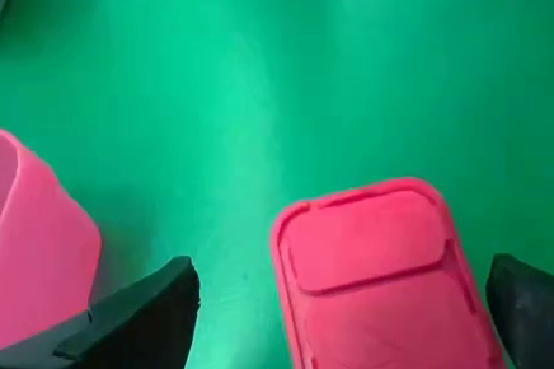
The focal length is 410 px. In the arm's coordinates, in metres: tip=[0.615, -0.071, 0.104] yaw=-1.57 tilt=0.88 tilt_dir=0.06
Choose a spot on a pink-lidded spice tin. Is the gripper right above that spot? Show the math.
Pink-lidded spice tin: at (384, 307)
Going straight down, the gripper lands at: (342, 278)
Offset right in the picture ≈ 0.010 m
Offset up in the picture ≈ -0.008 m
Picture right, in the arm's axes = (cos(yaw), sin(yaw)) = (cos(-1.57), sin(-1.57)) = (0.001, -1.000)
Picture up, in the arm's axes = (-sin(yaw), cos(yaw)) = (1.000, 0.001)
Move = offset right · picture right + offset up · picture up = 0.010 · (0.001, -1.000) + (-0.008) · (1.000, 0.001) = (-0.008, -0.010) m
Target = tip + move = (0.615, -0.071) + (-0.008, -0.010) = (0.607, -0.081) m
Distance to move = √((-0.008)² + (-0.010)²) = 0.013 m
Lined up (within 0.02 m)? 0.013 < 0.02, so yes
